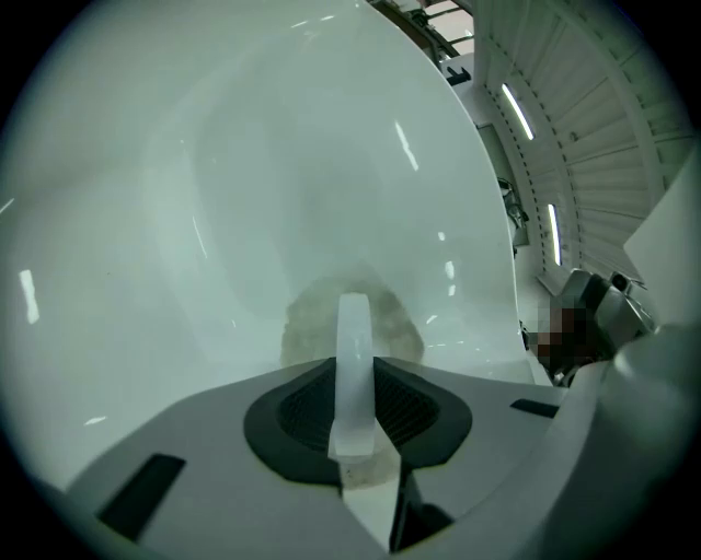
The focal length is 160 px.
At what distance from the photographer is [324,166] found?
0.174 metres

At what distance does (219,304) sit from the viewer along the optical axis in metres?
0.233

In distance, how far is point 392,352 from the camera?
15.1 cm

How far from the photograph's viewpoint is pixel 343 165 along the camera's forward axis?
0.170 m

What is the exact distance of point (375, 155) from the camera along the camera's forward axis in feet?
0.528

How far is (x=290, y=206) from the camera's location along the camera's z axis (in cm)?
19.5

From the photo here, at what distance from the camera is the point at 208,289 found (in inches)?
9.25

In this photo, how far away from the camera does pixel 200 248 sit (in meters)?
0.233

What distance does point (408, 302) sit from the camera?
14.5 cm

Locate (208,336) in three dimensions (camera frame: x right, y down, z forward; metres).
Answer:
(-0.244, 0.098, 0.222)
